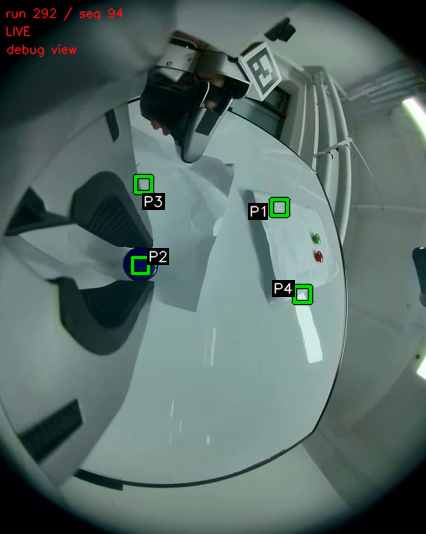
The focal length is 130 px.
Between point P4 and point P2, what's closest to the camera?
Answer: point P2
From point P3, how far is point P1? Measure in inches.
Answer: 9.7 in
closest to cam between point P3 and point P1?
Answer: point P3
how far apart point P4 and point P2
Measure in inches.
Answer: 10.2 in
